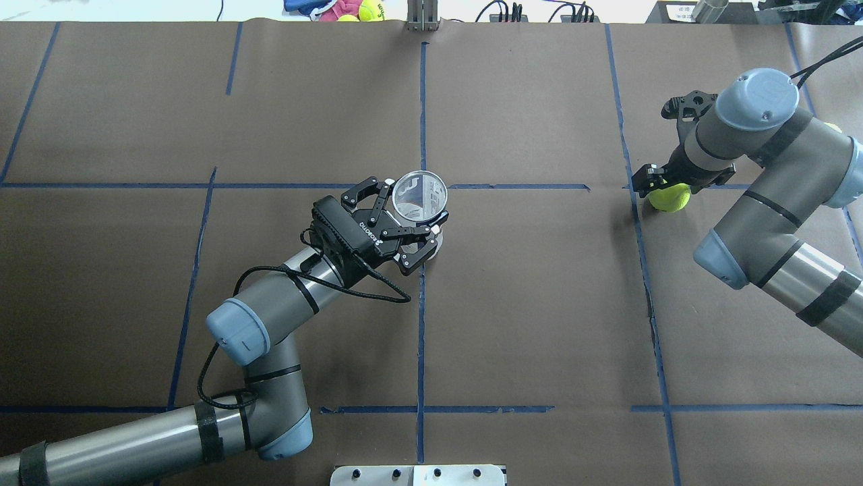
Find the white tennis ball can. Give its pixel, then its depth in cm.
(419, 196), 74.5 cm
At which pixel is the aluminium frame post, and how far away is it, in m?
(421, 14), 0.990 m
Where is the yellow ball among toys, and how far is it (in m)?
(369, 11), 1.113 m
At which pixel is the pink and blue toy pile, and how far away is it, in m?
(318, 11), 1.163 m
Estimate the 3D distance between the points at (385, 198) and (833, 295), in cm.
54.5
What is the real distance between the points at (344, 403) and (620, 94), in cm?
80.6
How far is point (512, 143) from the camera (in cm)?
93.1
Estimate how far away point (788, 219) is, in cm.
57.0
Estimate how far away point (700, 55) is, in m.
1.02
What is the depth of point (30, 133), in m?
0.93
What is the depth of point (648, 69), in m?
0.99
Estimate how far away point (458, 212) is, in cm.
88.5
